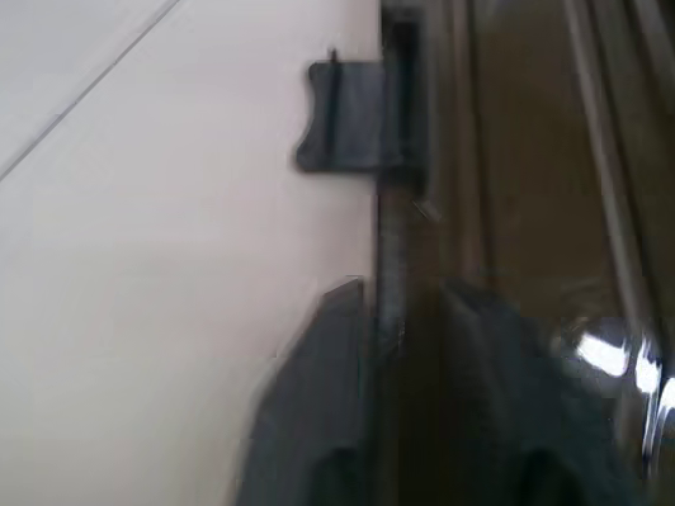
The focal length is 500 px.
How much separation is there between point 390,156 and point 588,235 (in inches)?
1.83

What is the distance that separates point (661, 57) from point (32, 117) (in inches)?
6.48

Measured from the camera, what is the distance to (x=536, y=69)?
0.125 m

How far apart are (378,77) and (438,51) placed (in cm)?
1.8

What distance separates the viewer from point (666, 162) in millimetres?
111

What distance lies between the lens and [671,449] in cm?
8.6

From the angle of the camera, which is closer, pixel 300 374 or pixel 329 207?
pixel 300 374

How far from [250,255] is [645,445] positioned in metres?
0.085

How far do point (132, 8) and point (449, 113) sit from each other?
10.1cm

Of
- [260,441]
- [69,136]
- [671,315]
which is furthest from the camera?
[69,136]

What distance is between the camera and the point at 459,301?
0.084 meters

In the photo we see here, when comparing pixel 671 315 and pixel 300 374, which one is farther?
pixel 671 315

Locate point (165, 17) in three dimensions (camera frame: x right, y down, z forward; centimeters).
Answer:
(-5.0, -6.9, 14.8)

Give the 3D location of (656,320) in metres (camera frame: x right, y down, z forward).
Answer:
(0.064, 0.013, 0.096)

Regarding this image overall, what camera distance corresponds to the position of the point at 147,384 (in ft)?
0.320

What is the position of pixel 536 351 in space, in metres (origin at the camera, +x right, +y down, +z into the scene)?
(0.031, 0.016, 0.077)

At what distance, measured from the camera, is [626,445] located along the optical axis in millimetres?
86

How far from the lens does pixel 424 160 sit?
114 millimetres

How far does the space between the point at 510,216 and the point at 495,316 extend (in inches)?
1.31

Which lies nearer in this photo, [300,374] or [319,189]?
[300,374]

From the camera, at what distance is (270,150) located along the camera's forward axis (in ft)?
0.406

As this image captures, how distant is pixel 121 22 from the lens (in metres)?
0.148

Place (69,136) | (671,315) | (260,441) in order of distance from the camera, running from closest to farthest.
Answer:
1. (260,441)
2. (671,315)
3. (69,136)
